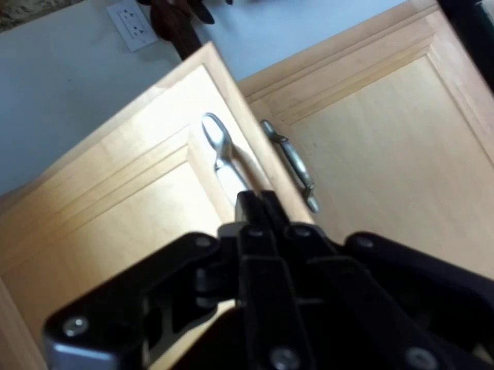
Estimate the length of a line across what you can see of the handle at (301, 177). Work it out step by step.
Physical size ≈ 12.7 cm
Edge pixels: (270, 122), (320, 210)
Size in the image = sqrt((320 - 270)^2 + (210 - 122)^2) = 101 px
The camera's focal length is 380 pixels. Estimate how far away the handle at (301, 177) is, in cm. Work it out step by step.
Depth = focal length * physical size / size in the image = 380 * 12.7 / 101 = 47.8 cm
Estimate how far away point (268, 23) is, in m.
0.89
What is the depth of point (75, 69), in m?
0.80
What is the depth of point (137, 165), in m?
0.27
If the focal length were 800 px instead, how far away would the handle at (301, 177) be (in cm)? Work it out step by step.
Depth = focal length * physical size / size in the image = 800 * 12.7 / 101 = 100.6 cm
